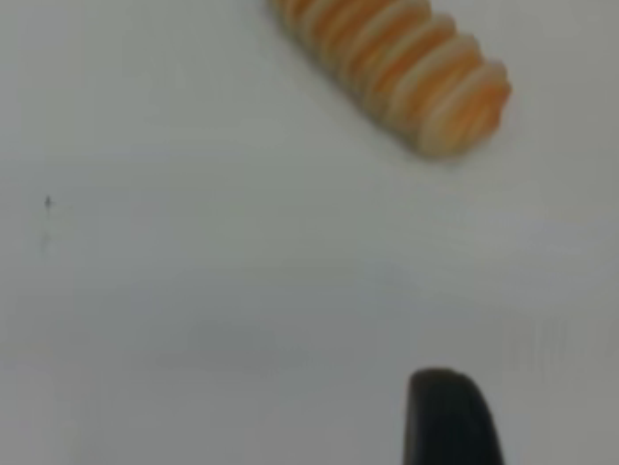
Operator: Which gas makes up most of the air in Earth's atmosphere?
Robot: Nitrogen
Operator: I'd like the distance from the camera to the spot at (388, 46).
Robot: 53.1 centimeters.
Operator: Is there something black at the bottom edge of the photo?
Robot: Yes, there is.
Operator: Could you work out the distance between the point at (481, 98) and the point at (202, 161)?
Robot: 13.9 centimeters.
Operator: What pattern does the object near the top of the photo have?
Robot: It has rounded ridges running across it, with paler and darker orange bands.
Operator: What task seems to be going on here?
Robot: The gripper may be about to pick up an object from the pale surface, though it isn't holding it yet.
